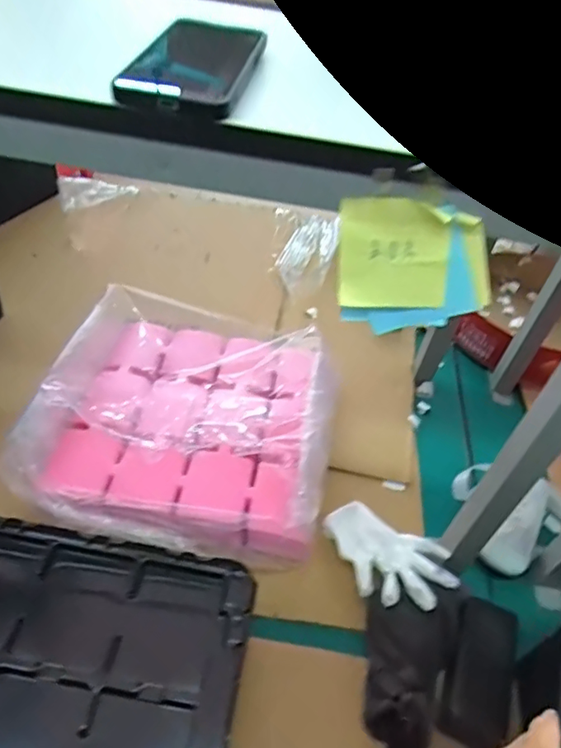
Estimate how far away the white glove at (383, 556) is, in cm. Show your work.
Edge pixels: (324, 518), (458, 587)
True size across the view ≈ 16.9 cm
Apparent size = √((458 − 324)² + (587 − 518)²) = 151 px
Focal length ≈ 560 px
Depth = focal length × true size ÷ apparent size = 560 × 16.9 ÷ 151 = 62.7 cm
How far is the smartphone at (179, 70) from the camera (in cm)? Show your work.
Edge pixels: (117, 74), (243, 93)
True size across the view ≈ 8.9 cm
Apparent size = √((243 − 117)² + (93 − 74)²) = 127 px
Depth = focal length × true size ÷ apparent size = 560 × 8.9 ÷ 127 = 39.2 cm
